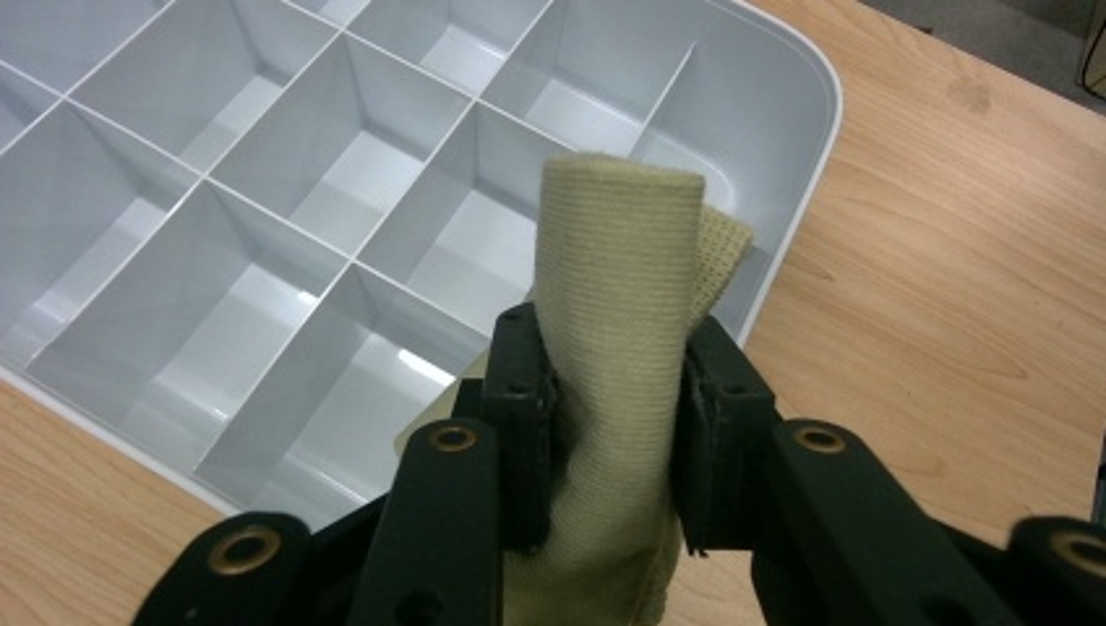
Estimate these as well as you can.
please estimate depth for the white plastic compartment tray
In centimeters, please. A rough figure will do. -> The distance from the camera to the white plastic compartment tray comes out to 23 cm.
